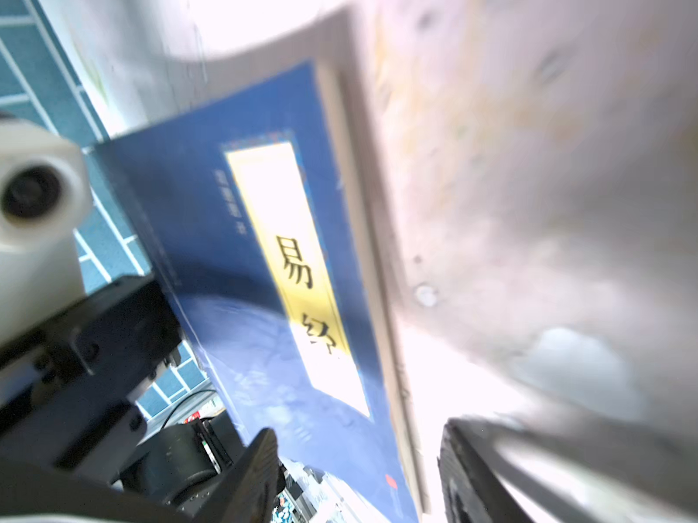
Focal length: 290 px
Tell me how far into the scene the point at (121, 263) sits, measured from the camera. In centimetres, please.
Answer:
The point at (121, 263) sits about 45.6 centimetres away.
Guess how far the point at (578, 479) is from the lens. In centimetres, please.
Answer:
Maybe 6.2 centimetres.
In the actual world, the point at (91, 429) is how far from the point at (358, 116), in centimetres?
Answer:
Roughly 15.5 centimetres in a straight line.
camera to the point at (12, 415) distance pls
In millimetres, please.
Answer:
101 millimetres or so.
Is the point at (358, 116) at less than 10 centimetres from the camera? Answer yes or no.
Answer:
yes
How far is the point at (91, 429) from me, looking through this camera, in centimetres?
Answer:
Roughly 12.1 centimetres.
